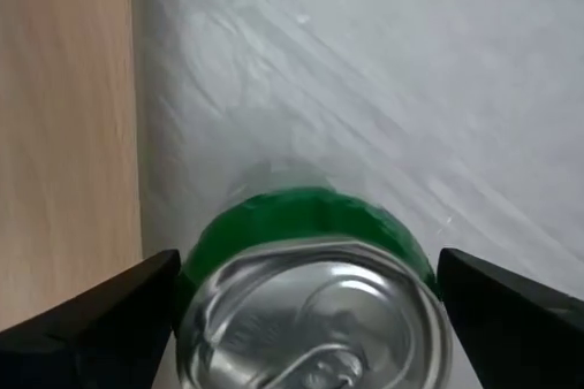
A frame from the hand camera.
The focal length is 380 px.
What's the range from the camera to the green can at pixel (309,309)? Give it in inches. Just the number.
3.3
